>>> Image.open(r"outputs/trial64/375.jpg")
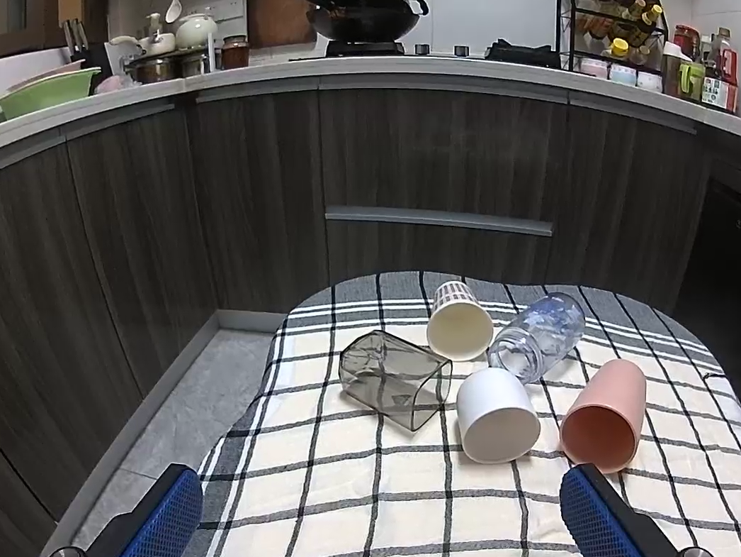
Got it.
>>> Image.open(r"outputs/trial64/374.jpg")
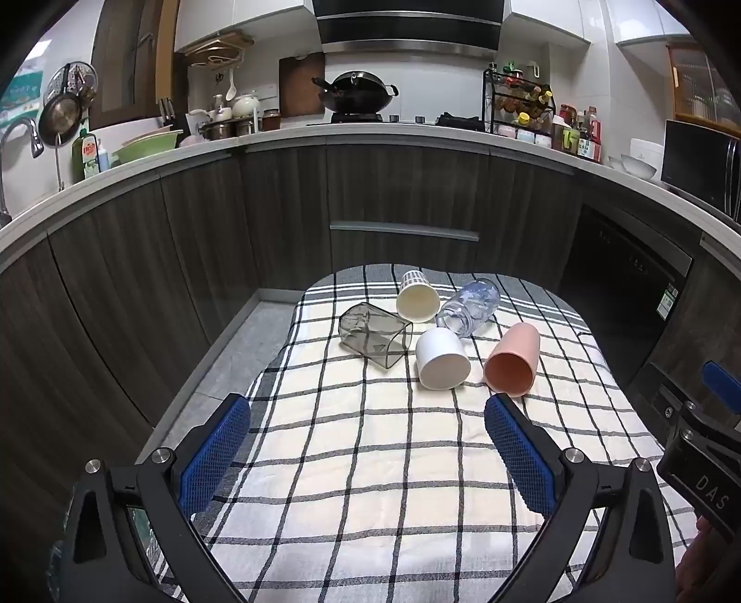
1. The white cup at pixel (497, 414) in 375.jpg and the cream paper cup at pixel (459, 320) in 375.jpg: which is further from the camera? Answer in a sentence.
Between the white cup at pixel (497, 414) in 375.jpg and the cream paper cup at pixel (459, 320) in 375.jpg, the object deeper in the scene is the cream paper cup.
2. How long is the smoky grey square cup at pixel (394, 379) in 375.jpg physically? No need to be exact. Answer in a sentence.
The length of the smoky grey square cup at pixel (394, 379) in 375.jpg is about 11 centimetres.
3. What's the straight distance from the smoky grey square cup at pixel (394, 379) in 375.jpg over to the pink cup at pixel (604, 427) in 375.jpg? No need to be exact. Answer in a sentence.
The distance of the smoky grey square cup at pixel (394, 379) in 375.jpg from the pink cup at pixel (604, 427) in 375.jpg is about 20 centimetres.
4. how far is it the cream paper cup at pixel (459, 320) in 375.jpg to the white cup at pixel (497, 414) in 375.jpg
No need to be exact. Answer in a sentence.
A string stretched from the cream paper cup at pixel (459, 320) in 375.jpg to the white cup at pixel (497, 414) in 375.jpg would measure 15 centimetres.
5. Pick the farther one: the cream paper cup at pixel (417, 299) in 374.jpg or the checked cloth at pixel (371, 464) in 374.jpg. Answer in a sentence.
Measured from the camera, the farther of the cream paper cup at pixel (417, 299) in 374.jpg and the checked cloth at pixel (371, 464) in 374.jpg is the cream paper cup.
